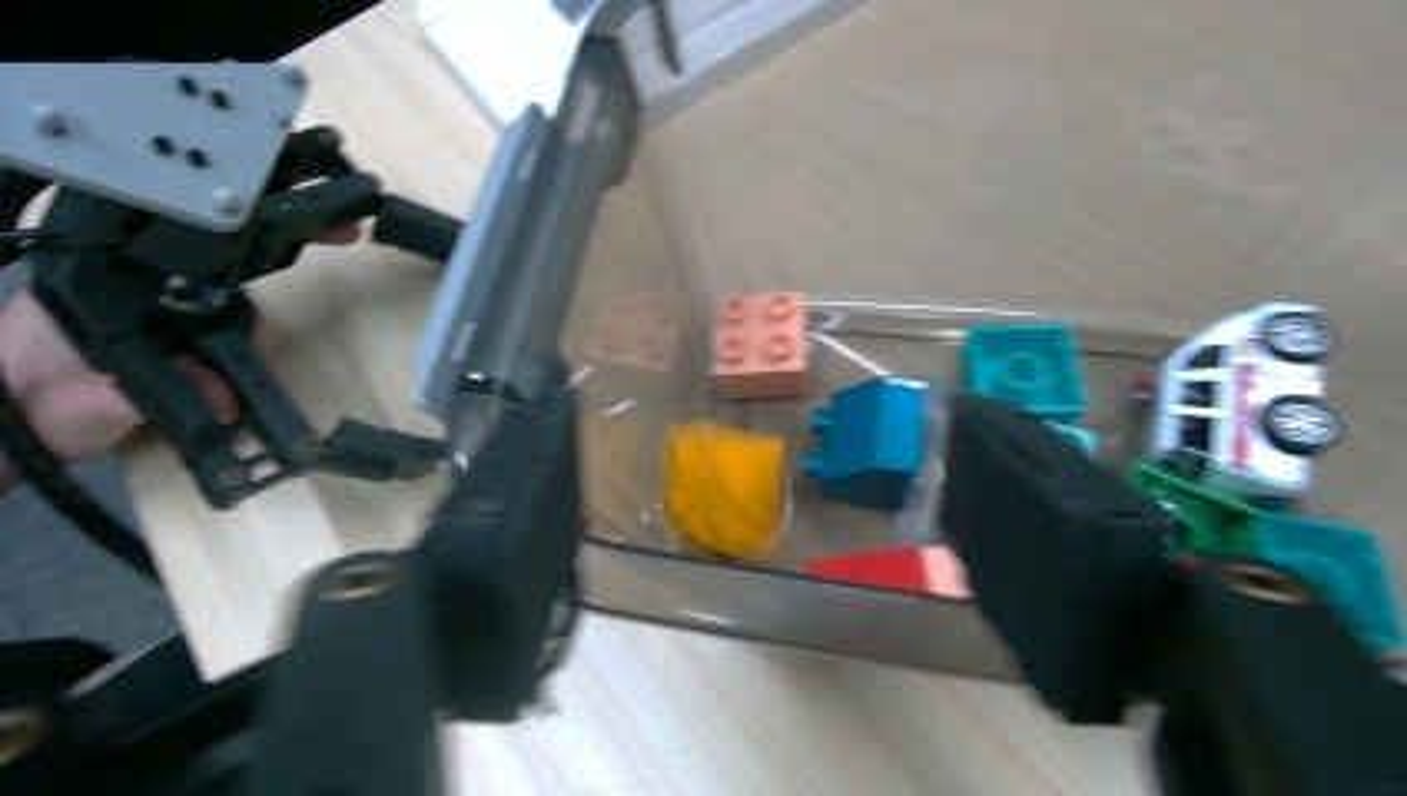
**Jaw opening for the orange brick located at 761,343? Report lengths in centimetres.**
Roughly 3.2 centimetres.

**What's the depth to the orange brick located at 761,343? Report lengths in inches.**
Its depth is about 9.8 inches.

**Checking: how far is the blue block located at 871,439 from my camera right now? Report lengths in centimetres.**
21.6 centimetres.

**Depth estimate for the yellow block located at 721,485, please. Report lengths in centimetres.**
Looks like 21.8 centimetres.

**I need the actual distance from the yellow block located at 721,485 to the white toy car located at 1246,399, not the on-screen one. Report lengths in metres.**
That's roughly 0.149 metres.

